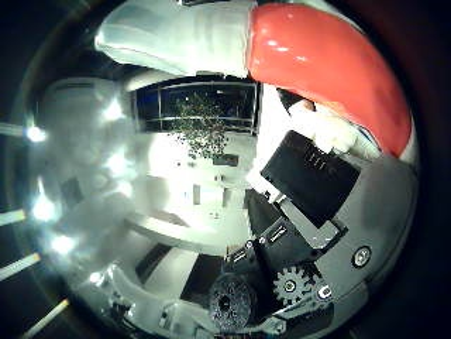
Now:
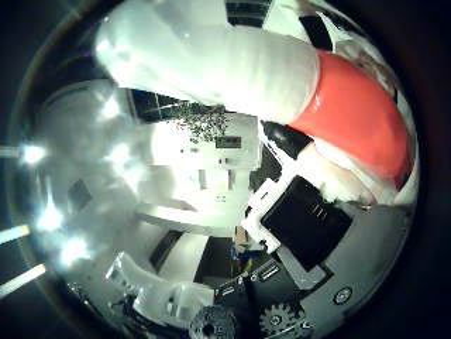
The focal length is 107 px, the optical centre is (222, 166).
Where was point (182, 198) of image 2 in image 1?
[174, 212]
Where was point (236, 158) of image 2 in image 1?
[231, 176]
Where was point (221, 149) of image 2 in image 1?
[218, 166]
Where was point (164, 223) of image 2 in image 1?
[153, 235]
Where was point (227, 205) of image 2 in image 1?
[220, 222]
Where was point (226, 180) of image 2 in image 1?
[220, 197]
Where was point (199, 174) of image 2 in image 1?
[194, 190]
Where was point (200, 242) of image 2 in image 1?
[189, 259]
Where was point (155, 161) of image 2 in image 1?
[151, 171]
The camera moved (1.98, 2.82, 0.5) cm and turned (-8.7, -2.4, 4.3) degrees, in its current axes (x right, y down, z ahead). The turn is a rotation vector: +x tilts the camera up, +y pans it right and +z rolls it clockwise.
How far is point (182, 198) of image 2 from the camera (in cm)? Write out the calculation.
Match in image 1: (174, 212)
Lens distortion: too large to triangulate
Depth ≈ 399.2 cm
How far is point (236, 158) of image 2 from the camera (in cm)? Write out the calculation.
Match in image 1: (231, 176)
Lens distortion: small
With the camera's turn undone = (231, 176) rotated by (8.7, 2.4, -4.3) degrees = (236, 159)
Shift in y = 159 − 158 = 1 px, too small to triangulate
Depth ≈ 337.2 cm
